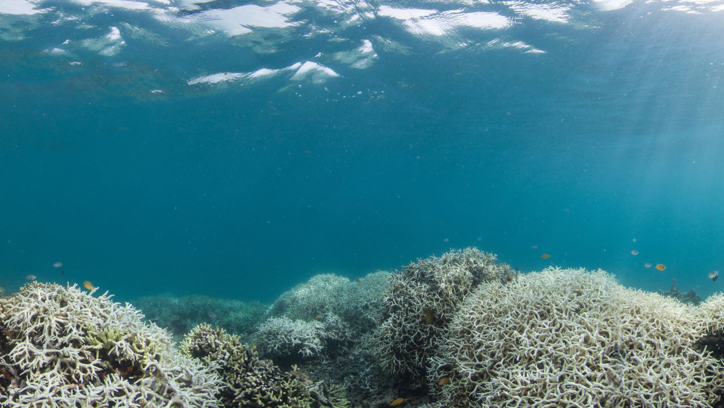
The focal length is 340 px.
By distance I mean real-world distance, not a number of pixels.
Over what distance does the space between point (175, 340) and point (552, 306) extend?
14.1 m

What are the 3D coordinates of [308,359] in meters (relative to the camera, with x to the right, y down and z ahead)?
(-1.07, 3.17, 6.98)

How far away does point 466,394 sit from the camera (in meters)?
3.97

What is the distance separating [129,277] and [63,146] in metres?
36.8

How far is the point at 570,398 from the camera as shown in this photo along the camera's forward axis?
118 inches

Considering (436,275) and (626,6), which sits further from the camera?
(626,6)

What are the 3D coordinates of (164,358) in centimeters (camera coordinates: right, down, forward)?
(-195, 153, 340)

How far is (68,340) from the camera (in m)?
3.02

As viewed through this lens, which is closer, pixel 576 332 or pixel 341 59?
pixel 576 332

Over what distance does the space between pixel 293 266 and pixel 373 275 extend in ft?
187

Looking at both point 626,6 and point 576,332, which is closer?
point 576,332

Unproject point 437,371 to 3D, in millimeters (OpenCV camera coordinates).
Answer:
(1030, 2277, 4658)

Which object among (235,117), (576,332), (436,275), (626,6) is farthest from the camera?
(235,117)

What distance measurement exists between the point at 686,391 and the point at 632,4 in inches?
591

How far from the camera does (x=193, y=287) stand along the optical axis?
49.0 metres

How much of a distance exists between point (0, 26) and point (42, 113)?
12.2m

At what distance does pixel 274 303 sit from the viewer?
12.6 meters

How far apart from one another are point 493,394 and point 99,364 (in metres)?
3.67

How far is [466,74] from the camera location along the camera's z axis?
743 inches

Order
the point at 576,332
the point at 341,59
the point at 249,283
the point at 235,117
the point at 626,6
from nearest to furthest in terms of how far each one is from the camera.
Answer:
the point at 576,332, the point at 626,6, the point at 341,59, the point at 235,117, the point at 249,283

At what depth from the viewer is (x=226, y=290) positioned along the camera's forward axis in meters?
42.7

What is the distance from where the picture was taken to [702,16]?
1319 centimetres

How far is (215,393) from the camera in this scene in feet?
12.3
